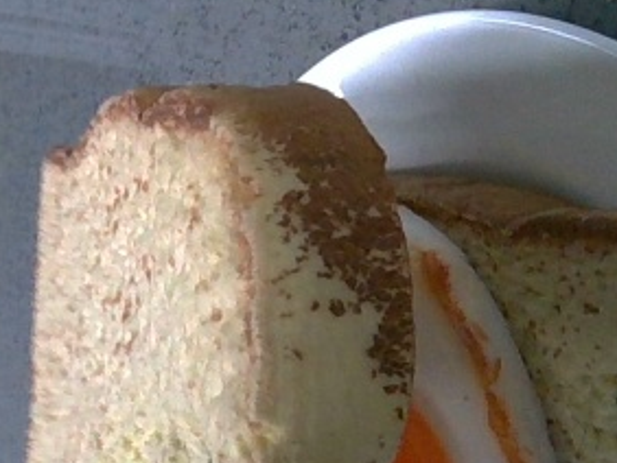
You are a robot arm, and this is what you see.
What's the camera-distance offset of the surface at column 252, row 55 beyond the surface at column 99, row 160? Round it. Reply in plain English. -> Roughly 16 centimeters.
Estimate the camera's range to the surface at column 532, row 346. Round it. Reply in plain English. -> Roughly 15 centimeters.
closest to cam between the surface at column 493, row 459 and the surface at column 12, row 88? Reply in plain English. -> The surface at column 493, row 459 sits closer.
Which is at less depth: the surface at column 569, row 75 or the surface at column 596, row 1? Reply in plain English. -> the surface at column 569, row 75
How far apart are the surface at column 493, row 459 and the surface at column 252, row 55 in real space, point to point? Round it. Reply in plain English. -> 19 centimeters or so.
